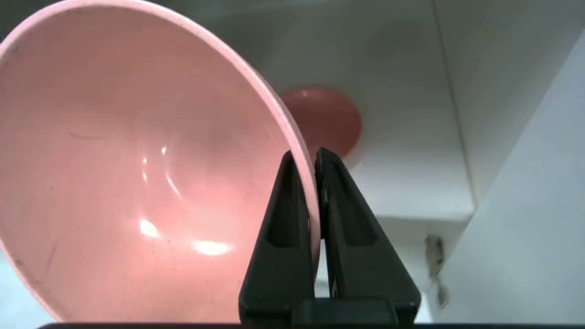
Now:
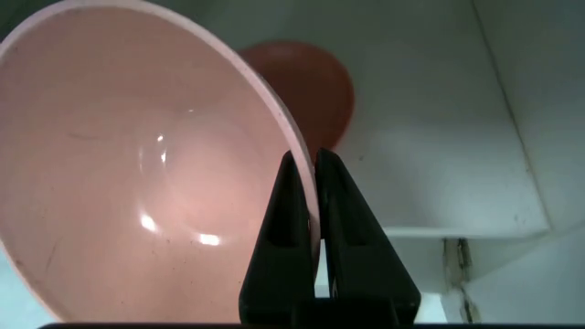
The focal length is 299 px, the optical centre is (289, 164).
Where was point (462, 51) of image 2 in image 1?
[435, 101]
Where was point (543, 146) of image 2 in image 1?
[475, 162]
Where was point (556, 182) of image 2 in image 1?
[479, 183]
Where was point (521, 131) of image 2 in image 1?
[467, 153]
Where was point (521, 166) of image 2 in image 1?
[464, 175]
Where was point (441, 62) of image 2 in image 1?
[421, 107]
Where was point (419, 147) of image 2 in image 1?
[400, 160]
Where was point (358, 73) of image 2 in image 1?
[365, 110]
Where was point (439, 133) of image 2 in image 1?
[414, 152]
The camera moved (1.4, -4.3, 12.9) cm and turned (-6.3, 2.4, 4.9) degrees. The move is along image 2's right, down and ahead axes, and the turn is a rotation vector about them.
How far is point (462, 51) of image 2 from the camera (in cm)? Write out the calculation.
In image 1: (435, 101)
Lens distortion: small
Corrected for the turn = (435, 101) rotated by (6.3, -2.4, -4.9) degrees = (417, 55)
Parallax in x = 417 - 462 = -45 px
Pixels from centre = 417 - 289 = 128 px
Depth = (focal length * move right - pixels from centre * move ahead) / parallax = (299 * 1.4 - 128 * 12.9) / (-45) = (418.6 - 1651.2) / (-45) = -1232.6 / (-45) = 27.4 cm
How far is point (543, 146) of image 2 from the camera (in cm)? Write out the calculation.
In image 1: (475, 162)
Lens distortion: small
Corrected for the turn = (475, 162) rotated by (6.3, -2.4, -4.9) degrees = (458, 114)
Parallax in x = 458 - 543 = -85 px
Pixels from centre = 458 - 289 = 169 px
Depth = (focal length * move right - pixels from centre * move ahead) / parallax = (299 * 1.4 - 169 * 12.9) / (-85) = (418.6 - 2180.1) / (-85) = -1761.5 / (-85) = 20.7 cm
